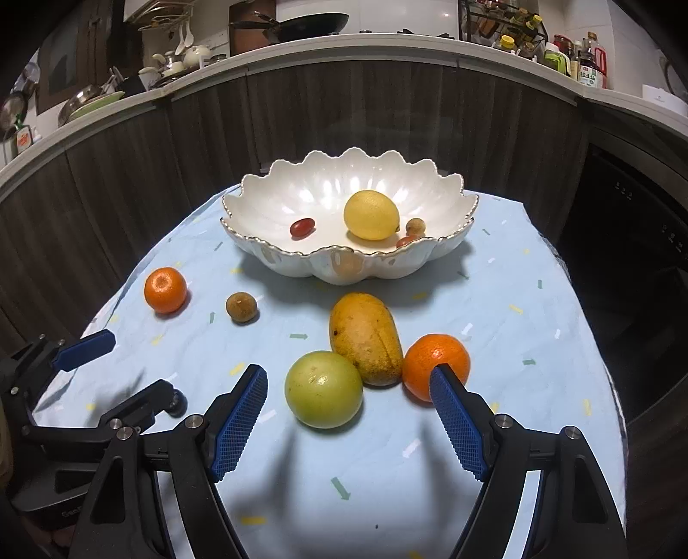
If you measured straight from the bowl located at column 267, row 258 to the cloth located at column 495, row 301 with a ruler, what would you get in cm?
Answer: 21.1 cm
Depth estimate for the cloth located at column 495, row 301, please. Measure in cm.
Answer: 22.7 cm
Find out if point column 537, row 242 is farther than 60 cm from the camera
Yes or no?
Answer: no
Looking at this photo, what's the depth of the bowl located at column 267, row 258 in cm?
Answer: 20.9 cm
